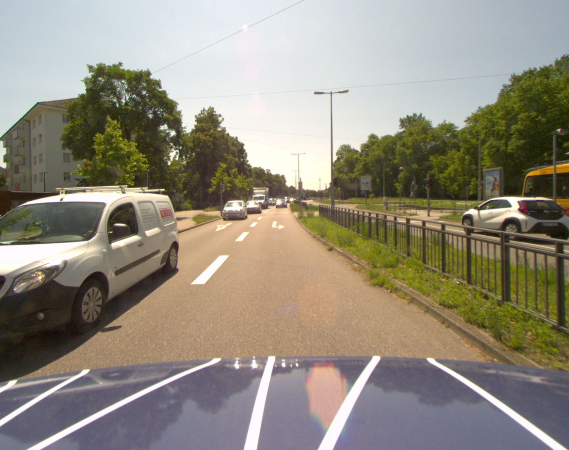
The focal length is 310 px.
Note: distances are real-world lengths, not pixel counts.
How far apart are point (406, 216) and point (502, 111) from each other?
46.3 m

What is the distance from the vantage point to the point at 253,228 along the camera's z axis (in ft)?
56.9

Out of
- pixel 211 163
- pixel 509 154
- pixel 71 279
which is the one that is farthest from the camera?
pixel 509 154

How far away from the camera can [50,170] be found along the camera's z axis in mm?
39430

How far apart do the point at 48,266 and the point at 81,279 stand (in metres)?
0.37

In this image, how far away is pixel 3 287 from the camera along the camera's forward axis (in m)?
3.06

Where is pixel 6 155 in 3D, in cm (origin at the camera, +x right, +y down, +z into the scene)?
(-4731, -1176, 4968)

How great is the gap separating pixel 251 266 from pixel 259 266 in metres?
0.21

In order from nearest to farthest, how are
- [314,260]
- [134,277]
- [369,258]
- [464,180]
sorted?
[134,277], [369,258], [314,260], [464,180]

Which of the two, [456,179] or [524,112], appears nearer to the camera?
[524,112]

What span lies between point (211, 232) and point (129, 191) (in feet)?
42.6

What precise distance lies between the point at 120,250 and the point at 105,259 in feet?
1.56

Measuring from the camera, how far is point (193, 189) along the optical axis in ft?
200

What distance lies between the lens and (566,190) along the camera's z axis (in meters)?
19.3

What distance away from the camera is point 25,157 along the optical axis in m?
44.7

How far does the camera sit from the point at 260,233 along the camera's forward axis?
49.0 feet

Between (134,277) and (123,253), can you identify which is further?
(134,277)

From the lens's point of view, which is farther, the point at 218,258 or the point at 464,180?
the point at 464,180

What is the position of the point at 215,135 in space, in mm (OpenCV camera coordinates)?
(-11232, -14266, 47829)

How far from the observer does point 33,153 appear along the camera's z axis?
43.3m

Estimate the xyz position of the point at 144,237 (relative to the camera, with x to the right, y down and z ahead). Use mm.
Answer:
(-2541, 210, 5489)

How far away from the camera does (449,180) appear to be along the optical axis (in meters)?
70.6

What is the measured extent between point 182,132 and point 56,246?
2489cm
